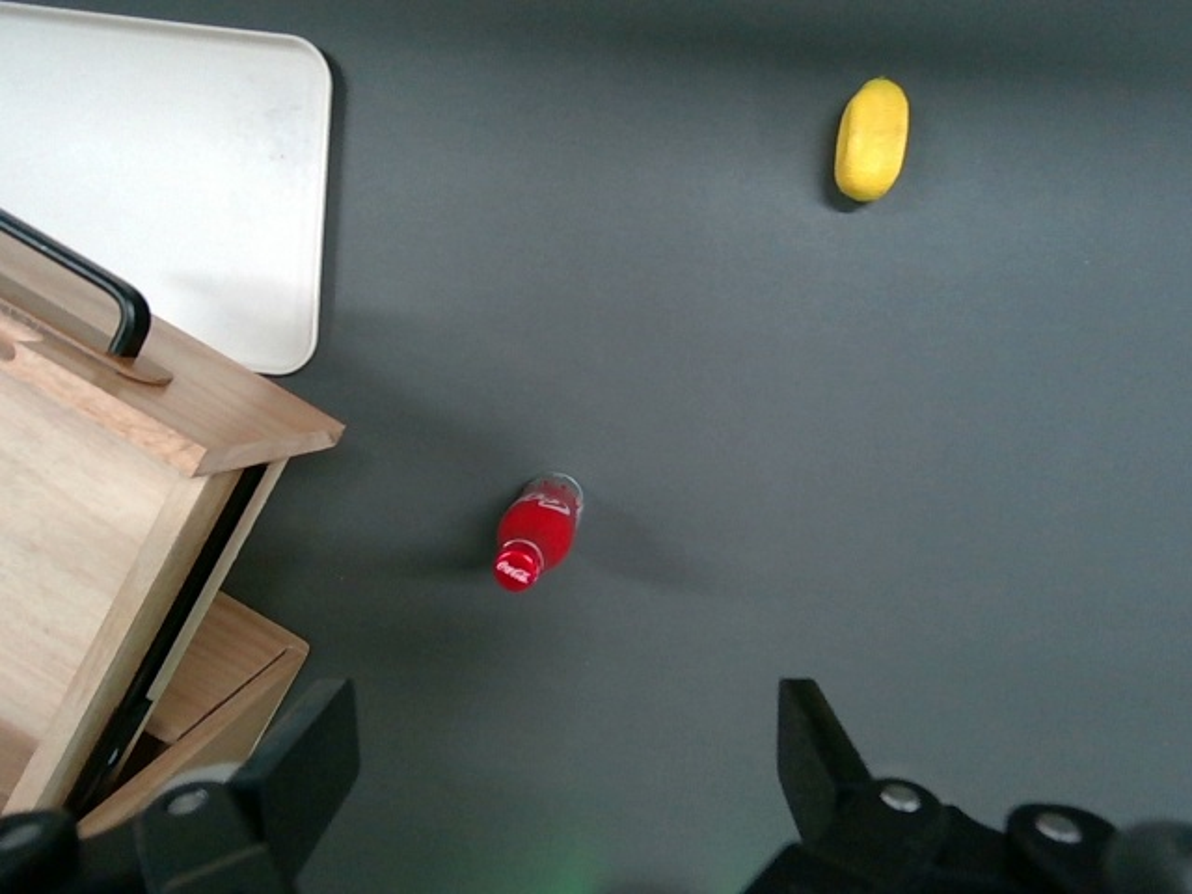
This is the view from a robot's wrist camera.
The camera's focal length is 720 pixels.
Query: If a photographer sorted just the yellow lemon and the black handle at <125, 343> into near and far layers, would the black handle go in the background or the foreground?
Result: the foreground
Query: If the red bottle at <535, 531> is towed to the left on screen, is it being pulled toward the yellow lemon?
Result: no
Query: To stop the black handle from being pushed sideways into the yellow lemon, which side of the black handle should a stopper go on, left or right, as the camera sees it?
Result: right
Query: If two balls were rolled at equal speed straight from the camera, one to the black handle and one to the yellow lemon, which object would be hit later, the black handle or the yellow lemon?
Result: the yellow lemon
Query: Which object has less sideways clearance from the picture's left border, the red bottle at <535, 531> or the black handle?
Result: the black handle
